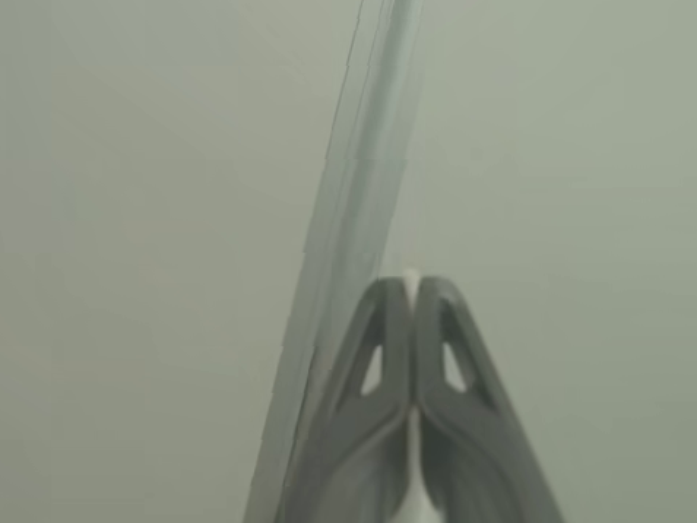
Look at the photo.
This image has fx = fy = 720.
1. Quick one: point column 157, row 22 or point column 215, row 516, which is farther out from the camera?
point column 215, row 516
2. How far from point column 269, row 57 is point column 215, row 516 (cm)?
31.8 cm
3. Estimate the camera's range to point column 269, row 57. [cm]
47.6 cm
4. Straight-line distance, point column 6, row 459 to point column 57, row 88 (cm)?
21.5 cm
